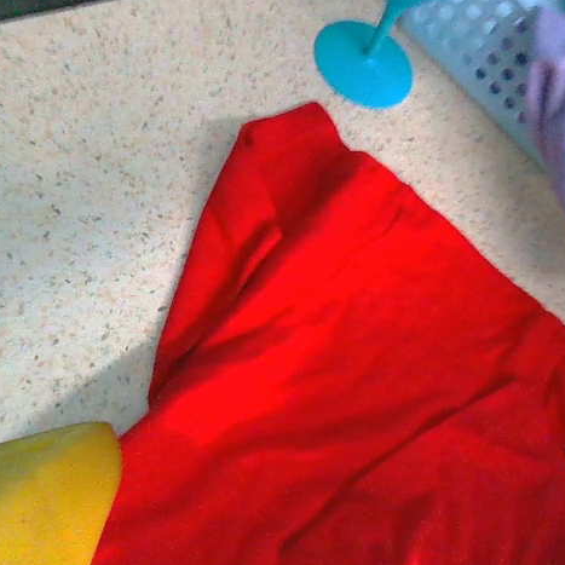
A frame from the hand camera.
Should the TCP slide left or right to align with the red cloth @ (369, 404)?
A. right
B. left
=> A
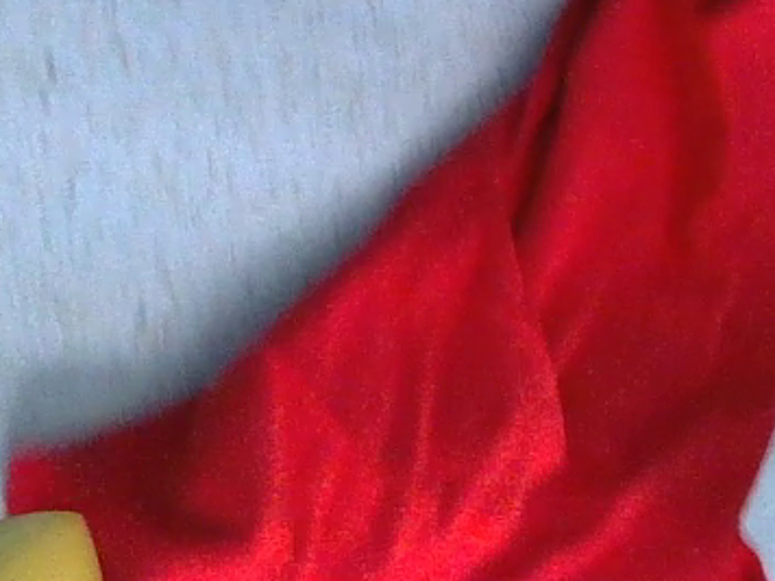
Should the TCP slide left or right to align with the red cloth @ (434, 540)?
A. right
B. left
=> B
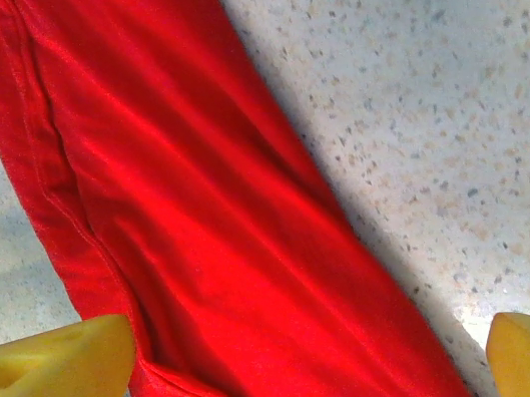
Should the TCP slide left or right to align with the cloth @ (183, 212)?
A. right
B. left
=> B
